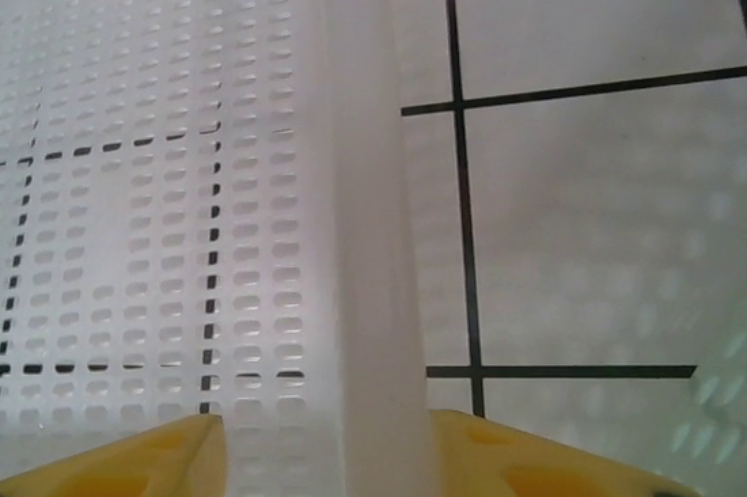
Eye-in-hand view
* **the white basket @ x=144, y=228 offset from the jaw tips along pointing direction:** 5.4 in
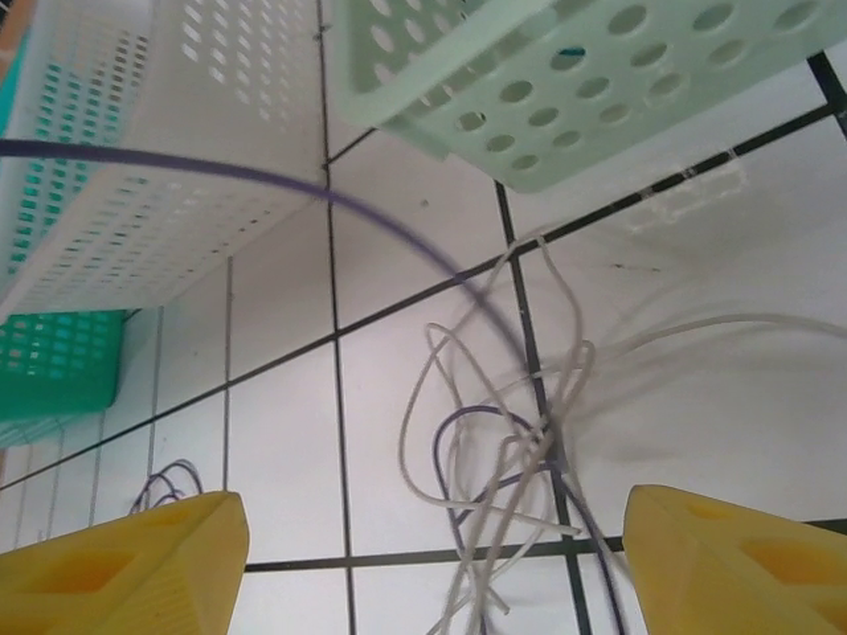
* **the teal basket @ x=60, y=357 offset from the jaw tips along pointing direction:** 10.4 in
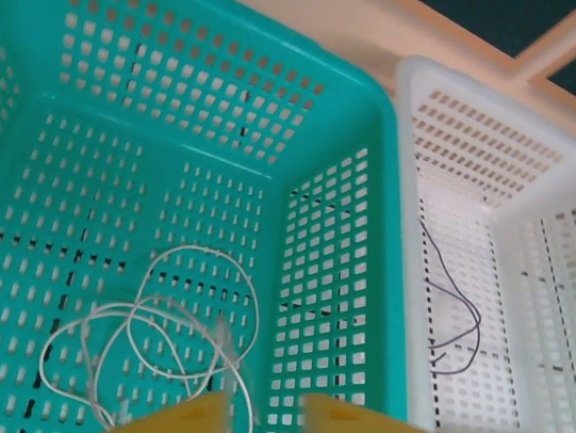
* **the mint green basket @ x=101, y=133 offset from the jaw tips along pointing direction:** 9.3 in
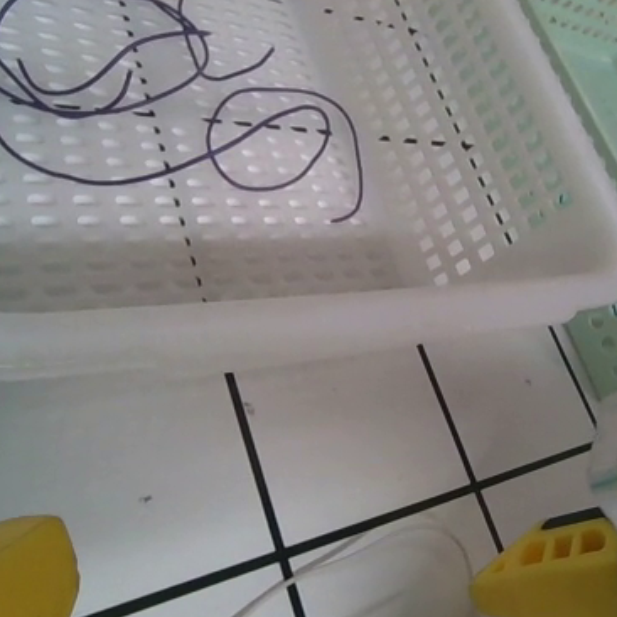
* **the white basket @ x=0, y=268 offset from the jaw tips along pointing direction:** 5.5 in
